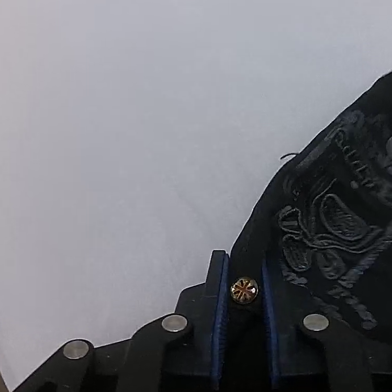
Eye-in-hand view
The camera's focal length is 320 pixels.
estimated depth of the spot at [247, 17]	213 mm
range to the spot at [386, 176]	148 mm
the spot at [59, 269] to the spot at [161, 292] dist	52 mm
